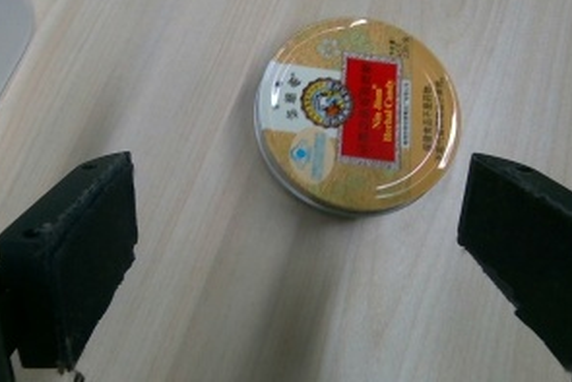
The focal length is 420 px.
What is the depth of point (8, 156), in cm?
15.6
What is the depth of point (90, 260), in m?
0.07
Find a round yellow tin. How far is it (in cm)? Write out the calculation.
Position in the image: (357, 115)
Endpoints: (256, 116), (458, 116)
Apparent size = 458 - 256 = 202 px
Actual size ~ 7.0 cm
Depth = focal length * actual size / apparent size = 420 * 7.0 / 202 = 14.6 cm
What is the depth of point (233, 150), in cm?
16.2
